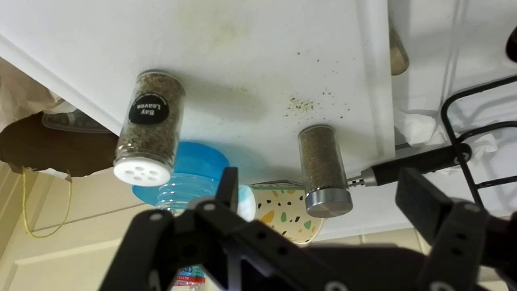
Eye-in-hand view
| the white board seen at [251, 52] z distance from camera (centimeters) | 23 |
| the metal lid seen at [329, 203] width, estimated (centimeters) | 4 |
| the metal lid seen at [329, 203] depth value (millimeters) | 274 |
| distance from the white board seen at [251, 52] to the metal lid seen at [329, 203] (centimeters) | 15 |
